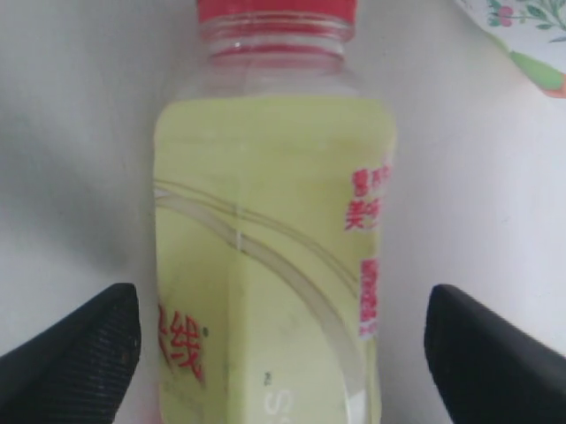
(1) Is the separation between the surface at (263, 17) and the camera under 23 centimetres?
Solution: Yes
